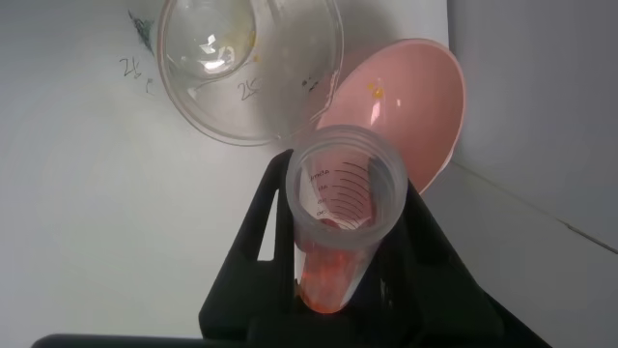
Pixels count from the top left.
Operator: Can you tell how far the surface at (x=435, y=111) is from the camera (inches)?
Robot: About 11 in from the camera.
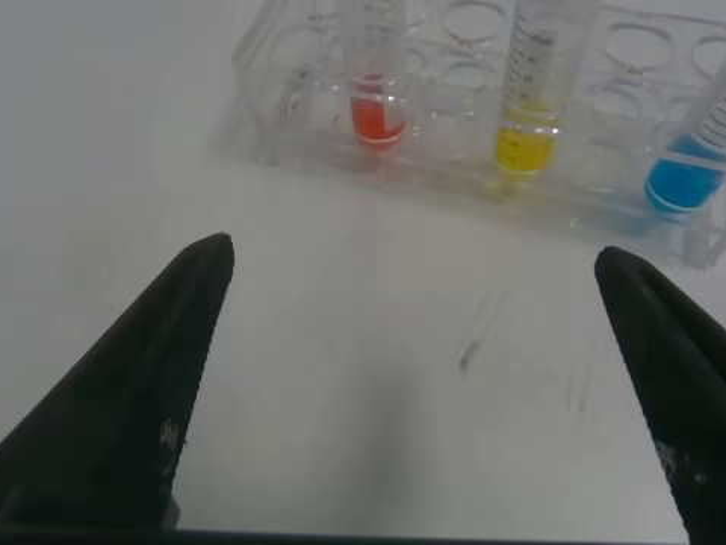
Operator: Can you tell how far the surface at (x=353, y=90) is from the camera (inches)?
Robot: About 10 in from the camera.
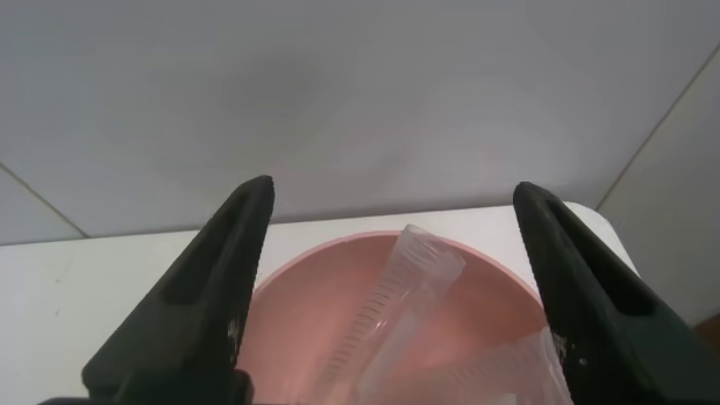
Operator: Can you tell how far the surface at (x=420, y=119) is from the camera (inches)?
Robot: About 8 in from the camera.
